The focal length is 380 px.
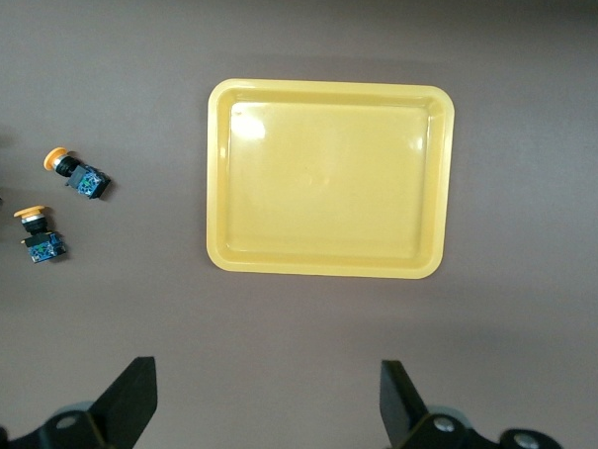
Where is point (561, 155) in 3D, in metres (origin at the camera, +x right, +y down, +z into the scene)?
(0.379, -0.099, 0.549)

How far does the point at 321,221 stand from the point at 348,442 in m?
0.35

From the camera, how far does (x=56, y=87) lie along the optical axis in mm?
549

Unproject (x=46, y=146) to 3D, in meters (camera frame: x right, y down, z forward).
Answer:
(-0.371, -0.114, 0.557)

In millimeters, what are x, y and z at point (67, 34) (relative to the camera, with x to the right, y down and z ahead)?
(-330, -271, 541)

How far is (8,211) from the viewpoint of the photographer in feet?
1.86

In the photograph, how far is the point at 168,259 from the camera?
573mm

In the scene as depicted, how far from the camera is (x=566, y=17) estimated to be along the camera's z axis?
530 millimetres

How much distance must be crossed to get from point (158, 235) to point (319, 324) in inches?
10.90

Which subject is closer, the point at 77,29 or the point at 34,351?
the point at 77,29

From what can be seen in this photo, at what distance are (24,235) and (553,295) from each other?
0.80 m

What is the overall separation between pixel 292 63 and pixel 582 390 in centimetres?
66.0

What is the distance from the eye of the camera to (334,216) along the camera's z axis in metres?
0.56

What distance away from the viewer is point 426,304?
0.57m

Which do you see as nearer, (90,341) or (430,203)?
(430,203)

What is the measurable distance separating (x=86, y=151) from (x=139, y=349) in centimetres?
31.0

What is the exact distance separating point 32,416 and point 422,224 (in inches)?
26.98

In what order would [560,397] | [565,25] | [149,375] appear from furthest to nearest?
[560,397] → [565,25] → [149,375]

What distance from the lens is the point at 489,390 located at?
0.59m

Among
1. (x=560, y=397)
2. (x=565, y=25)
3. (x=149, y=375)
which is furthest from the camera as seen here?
(x=560, y=397)

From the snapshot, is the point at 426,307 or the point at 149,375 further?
the point at 426,307

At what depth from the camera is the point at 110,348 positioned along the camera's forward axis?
58.9 cm

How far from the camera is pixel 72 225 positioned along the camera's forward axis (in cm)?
56.9
